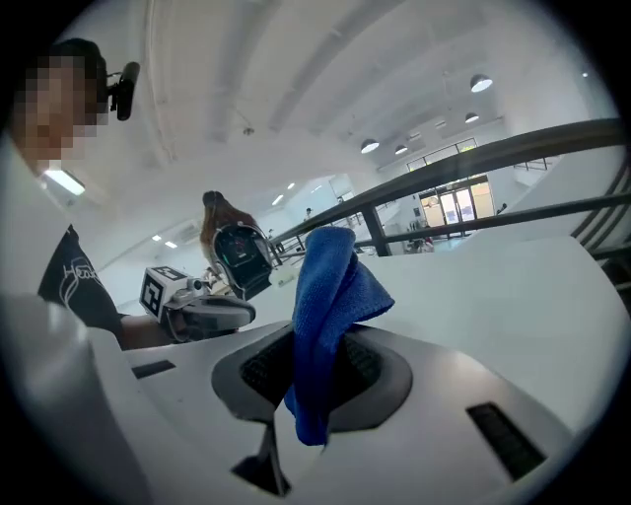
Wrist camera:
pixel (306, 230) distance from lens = 1076 millimetres
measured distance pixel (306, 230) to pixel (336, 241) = 987 millimetres
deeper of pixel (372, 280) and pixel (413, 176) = pixel (413, 176)
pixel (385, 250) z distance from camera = 672 millimetres
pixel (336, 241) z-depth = 103 millimetres
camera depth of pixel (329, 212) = 820 millimetres
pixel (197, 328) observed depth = 166 millimetres
